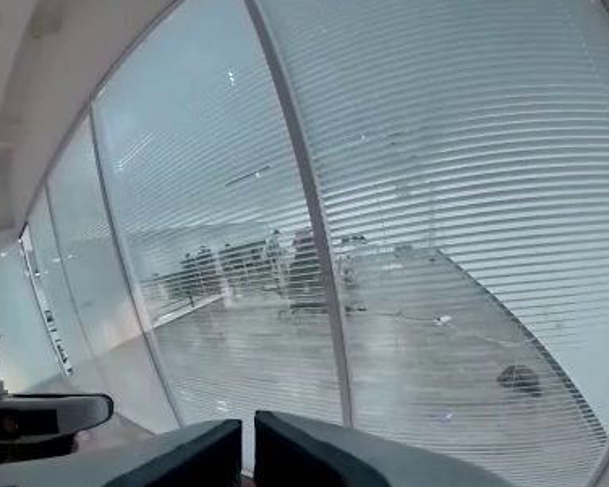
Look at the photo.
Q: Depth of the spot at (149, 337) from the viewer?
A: The depth is 115.4 cm.
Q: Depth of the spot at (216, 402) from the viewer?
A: The depth is 102.2 cm.
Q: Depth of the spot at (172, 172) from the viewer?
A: The depth is 95.6 cm.
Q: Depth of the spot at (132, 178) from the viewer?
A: The depth is 105.3 cm.
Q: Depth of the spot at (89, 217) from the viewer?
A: The depth is 124.8 cm.
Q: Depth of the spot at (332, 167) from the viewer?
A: The depth is 75.4 cm.
